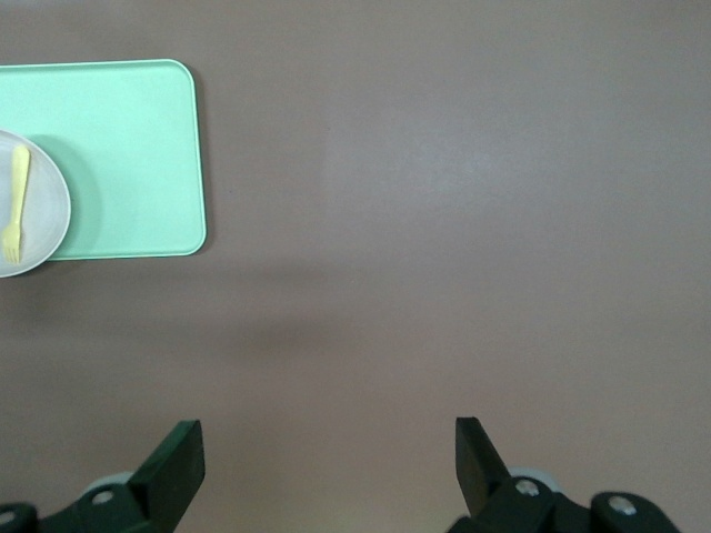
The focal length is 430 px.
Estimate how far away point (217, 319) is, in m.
0.631
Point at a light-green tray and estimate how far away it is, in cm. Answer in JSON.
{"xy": [122, 143], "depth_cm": 59.4}
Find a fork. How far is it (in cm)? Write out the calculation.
Position in the image: (16, 200)
Edges: (10, 261), (21, 145)
Span in pixels = sqrt((21 - 10)^2 + (261 - 145)^2) = 117 px
Actual span: about 16.3 cm
Depth = focal length * actual span / span in pixels = 430 * 16.3 / 117 = 59.9 cm
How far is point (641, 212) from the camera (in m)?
0.596
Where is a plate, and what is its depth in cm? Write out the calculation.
Position in the image: (42, 218)
Edges: (35, 144), (35, 265)
Span in pixels = 265 - 144 = 121 px
Actual span: about 16.9 cm
Depth = focal length * actual span / span in pixels = 430 * 16.9 / 121 = 60.1 cm
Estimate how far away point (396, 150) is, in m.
0.592
